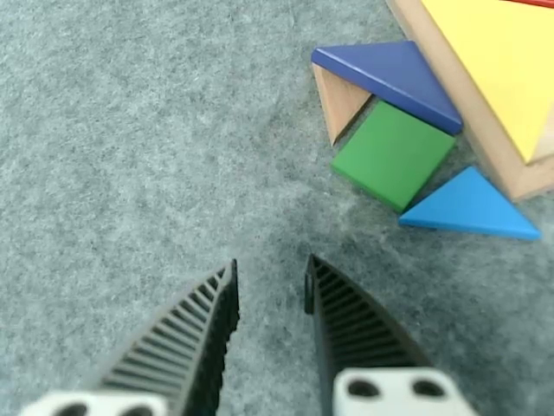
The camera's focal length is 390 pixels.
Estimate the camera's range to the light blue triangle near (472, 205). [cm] 13.5 cm
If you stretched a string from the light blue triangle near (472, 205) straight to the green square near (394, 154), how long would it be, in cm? 3.2 cm
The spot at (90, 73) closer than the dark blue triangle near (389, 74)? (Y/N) N
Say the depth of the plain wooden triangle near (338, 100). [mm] 163 mm
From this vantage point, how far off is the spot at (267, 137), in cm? 17.2 cm
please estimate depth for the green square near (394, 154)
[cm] 14.8 cm
